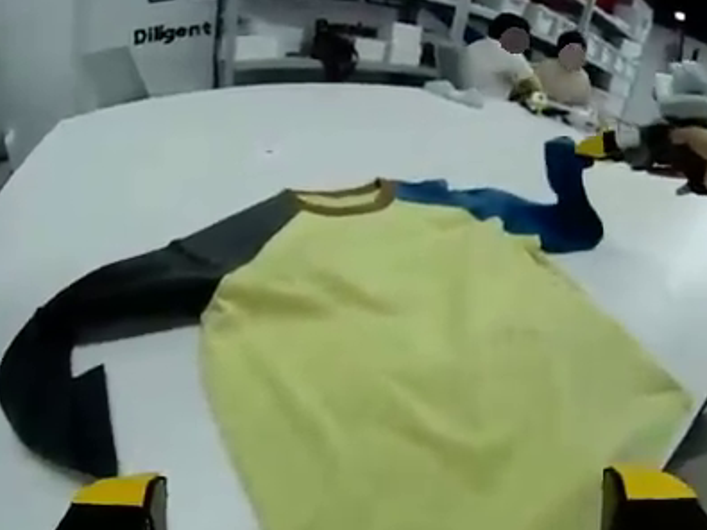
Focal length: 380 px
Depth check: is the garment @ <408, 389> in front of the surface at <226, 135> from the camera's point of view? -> yes
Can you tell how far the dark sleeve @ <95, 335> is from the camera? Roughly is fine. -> Measured from the camera, the dark sleeve @ <95, 335> is 24 cm away.
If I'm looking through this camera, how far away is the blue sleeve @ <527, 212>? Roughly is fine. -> The camera depth at the blue sleeve @ <527, 212> is 45 cm.
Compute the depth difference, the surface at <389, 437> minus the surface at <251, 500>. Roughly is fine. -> With the surface at <251, 500> set to zero depth, the surface at <389, 437> sits at 4 cm.
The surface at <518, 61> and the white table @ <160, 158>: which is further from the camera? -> Out of the surface at <518, 61> and the white table @ <160, 158>, the one further from the camera is the surface at <518, 61>.
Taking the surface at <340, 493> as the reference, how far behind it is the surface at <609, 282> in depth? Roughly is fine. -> The distance from the camera to the surface at <609, 282> exceeds that to the surface at <340, 493> by 20 cm.
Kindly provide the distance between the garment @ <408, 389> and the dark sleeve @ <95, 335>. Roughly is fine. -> The distance from the garment @ <408, 389> to the dark sleeve @ <95, 335> is 23 cm.
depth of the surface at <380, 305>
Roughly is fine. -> The estimated depth of the surface at <380, 305> from the camera is 29 cm.
